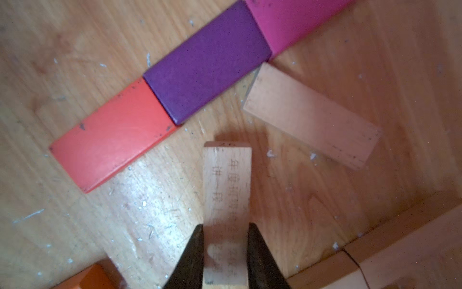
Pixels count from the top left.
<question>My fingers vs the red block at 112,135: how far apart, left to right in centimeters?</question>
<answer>left 6.0</answer>
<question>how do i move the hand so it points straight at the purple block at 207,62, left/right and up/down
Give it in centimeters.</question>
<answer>left 1.0, up 8.4</answer>
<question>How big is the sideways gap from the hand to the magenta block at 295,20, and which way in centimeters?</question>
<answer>right 3.3</answer>
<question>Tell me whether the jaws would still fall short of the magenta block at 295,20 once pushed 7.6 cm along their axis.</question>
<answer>no</answer>
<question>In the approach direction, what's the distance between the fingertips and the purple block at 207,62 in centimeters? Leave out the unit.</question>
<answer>2.5</answer>
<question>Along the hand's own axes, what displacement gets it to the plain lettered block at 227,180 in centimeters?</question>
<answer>right 0.0, up 3.5, forward 0.2</answer>
